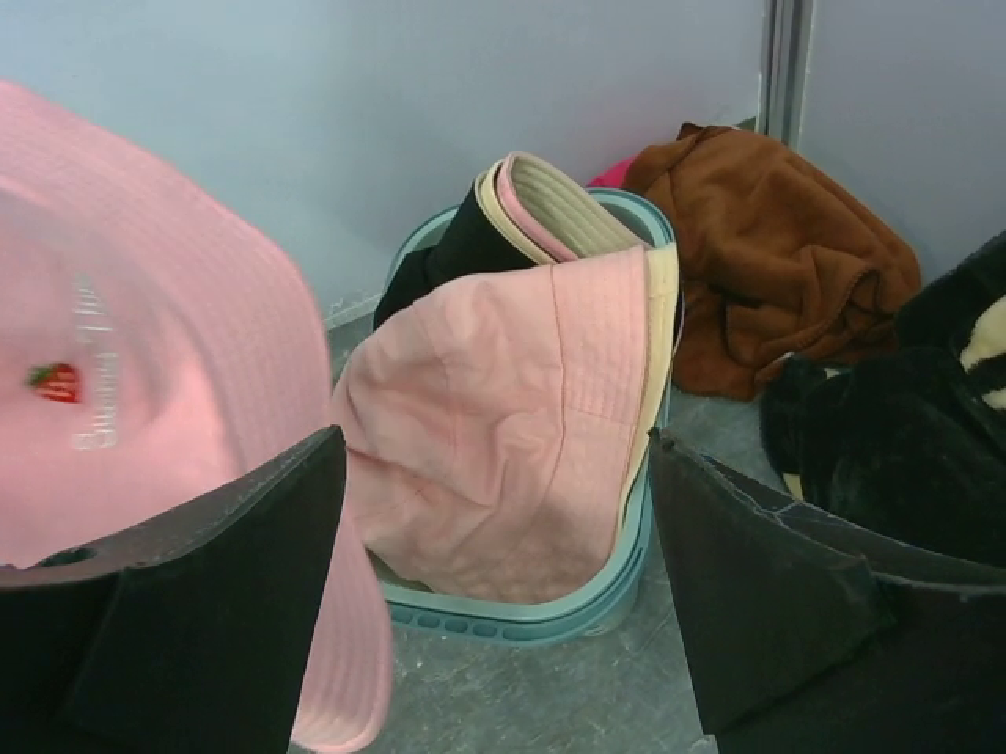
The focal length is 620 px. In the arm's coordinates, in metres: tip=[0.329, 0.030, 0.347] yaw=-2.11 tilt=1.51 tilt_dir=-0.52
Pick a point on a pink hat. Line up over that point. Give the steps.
Pink hat: at (488, 407)
Going straight down, the gripper lands at: (611, 616)
Error right in the picture ≈ -0.059 m
Error up in the picture ≈ 0.123 m
Picture right, in the arm's axes = (cos(yaw), sin(yaw)) = (cos(-2.11), sin(-2.11)) = (-0.513, -0.858)
Picture up, in the arm's axes = (-sin(yaw), cos(yaw)) = (0.858, -0.513)
Move = error right × picture right + error up × picture up = -0.059 × (-0.513, -0.858) + 0.123 × (0.858, -0.513) = (0.136, -0.012) m
New position = tip + move = (0.329, 0.030) + (0.136, -0.012) = (0.465, 0.018) m
Length of the move = √(0.136² + (-0.012)²) = 0.137 m
Already lined up (within 0.02 m)? 0.137 ≥ 0.02, so no
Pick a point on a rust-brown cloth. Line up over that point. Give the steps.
Rust-brown cloth: at (791, 267)
Going straight down, the gripper lands at: (611, 616)
Error right in the picture ≈ 0.154 m
Error up in the picture ≈ 0.273 m
Picture right, in the arm's axes = (cos(yaw), sin(yaw)) = (cos(-2.11), sin(-2.11)) = (-0.513, -0.858)
Picture up, in the arm's axes = (-sin(yaw), cos(yaw)) = (0.858, -0.513)
Move = error right × picture right + error up × picture up = 0.154 × (-0.513, -0.858) + 0.273 × (0.858, -0.513) = (0.155, -0.272) m
New position = tip + move = (0.329, 0.030) + (0.155, -0.272) = (0.484, -0.242) m
Length of the move = √(0.155² + (-0.272)²) = 0.313 m
Already lined up (within 0.02 m)? 0.313 ≥ 0.02, so no
